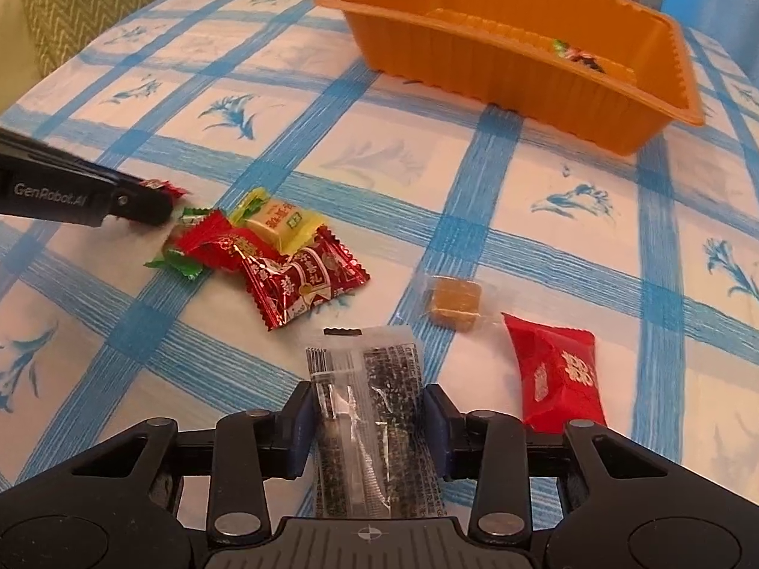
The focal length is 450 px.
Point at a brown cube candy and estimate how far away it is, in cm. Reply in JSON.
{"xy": [454, 301], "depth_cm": 19.2}
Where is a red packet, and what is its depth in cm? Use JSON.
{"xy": [557, 373], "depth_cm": 15.2}
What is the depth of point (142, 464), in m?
0.069
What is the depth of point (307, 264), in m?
0.194
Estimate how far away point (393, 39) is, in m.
0.283
